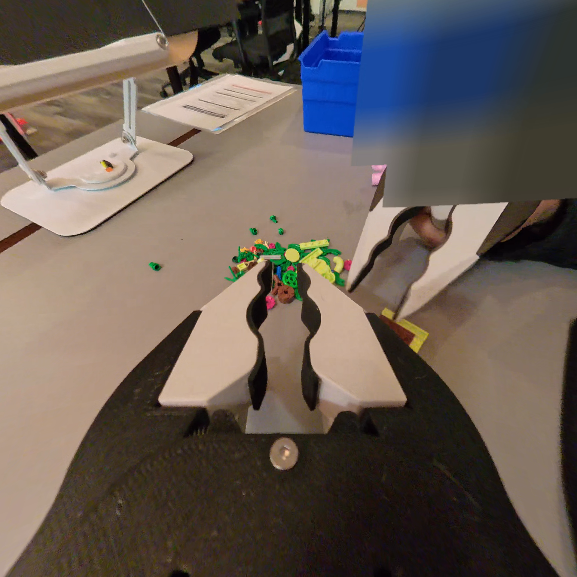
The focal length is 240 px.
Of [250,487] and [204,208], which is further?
[204,208]

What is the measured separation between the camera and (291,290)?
0.758 feet

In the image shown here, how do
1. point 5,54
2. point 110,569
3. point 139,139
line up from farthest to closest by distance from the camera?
point 139,139 > point 5,54 > point 110,569

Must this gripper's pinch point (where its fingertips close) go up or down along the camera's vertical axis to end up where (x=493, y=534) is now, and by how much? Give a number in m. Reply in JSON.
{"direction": "down", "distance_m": 0.055}

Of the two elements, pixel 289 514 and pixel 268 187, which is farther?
pixel 268 187

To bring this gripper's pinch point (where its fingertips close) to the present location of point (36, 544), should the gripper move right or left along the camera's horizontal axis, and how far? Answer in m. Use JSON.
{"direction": "left", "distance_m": 0.043}

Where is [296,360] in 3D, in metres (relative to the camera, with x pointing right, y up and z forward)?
(0.006, -0.060, 0.203)

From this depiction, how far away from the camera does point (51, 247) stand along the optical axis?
0.278 m

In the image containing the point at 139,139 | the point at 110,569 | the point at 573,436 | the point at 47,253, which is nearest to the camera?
the point at 110,569

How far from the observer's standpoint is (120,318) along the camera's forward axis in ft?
0.738

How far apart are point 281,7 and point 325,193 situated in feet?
7.362

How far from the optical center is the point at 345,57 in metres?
0.493

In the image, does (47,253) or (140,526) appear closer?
(140,526)

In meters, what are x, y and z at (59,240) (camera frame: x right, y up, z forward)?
(-0.269, 0.056, 0.285)

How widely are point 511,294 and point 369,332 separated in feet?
0.809

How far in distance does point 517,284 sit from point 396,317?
17.6cm

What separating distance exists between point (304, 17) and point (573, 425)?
177.57 inches

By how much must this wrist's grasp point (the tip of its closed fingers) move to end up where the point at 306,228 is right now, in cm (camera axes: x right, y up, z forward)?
(2.2, 5.9, 14.3)

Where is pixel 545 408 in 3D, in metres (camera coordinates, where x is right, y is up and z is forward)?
(0.191, -0.090, 0.180)

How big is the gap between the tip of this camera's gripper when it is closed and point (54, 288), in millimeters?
254

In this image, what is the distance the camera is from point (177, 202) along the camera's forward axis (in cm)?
32.7

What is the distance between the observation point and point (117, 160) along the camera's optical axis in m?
0.369

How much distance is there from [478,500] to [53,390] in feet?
0.867

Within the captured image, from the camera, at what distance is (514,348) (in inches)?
8.18

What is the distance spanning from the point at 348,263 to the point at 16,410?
301 millimetres

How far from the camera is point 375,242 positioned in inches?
7.09

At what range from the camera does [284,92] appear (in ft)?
1.850
